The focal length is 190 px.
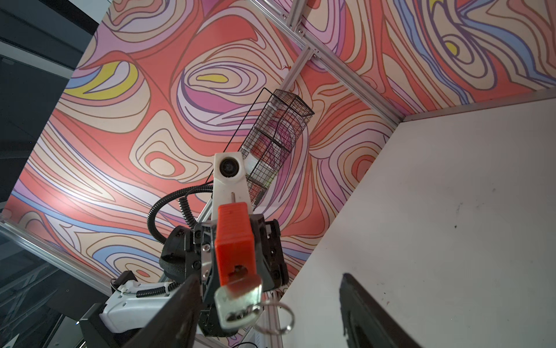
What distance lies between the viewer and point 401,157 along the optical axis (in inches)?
21.03

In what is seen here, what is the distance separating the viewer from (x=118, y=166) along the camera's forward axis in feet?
2.134

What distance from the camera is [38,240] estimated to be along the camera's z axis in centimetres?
65.7

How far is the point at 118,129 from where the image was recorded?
636 millimetres

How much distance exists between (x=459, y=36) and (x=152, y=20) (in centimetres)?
78.6

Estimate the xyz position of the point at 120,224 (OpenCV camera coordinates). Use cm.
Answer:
(-51.0, 16.7, 67.7)

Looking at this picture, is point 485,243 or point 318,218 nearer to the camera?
point 485,243

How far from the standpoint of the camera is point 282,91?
0.537 metres

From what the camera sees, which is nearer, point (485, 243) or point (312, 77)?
point (485, 243)

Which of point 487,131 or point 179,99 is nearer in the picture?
point 487,131

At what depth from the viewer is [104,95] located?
61.9cm

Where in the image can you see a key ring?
(279, 319)

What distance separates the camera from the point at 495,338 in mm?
228

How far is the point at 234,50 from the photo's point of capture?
0.633 metres

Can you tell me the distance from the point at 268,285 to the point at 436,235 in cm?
35.4

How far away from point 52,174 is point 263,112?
0.722m

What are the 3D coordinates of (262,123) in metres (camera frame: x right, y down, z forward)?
(-0.015, -0.150, 0.631)

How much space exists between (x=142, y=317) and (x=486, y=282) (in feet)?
1.638
